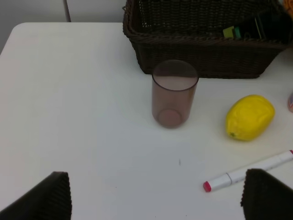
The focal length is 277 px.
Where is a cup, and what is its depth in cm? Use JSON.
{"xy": [175, 94], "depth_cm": 38.2}
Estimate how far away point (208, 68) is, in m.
0.511
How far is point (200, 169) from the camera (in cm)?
40.9
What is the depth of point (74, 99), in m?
0.492
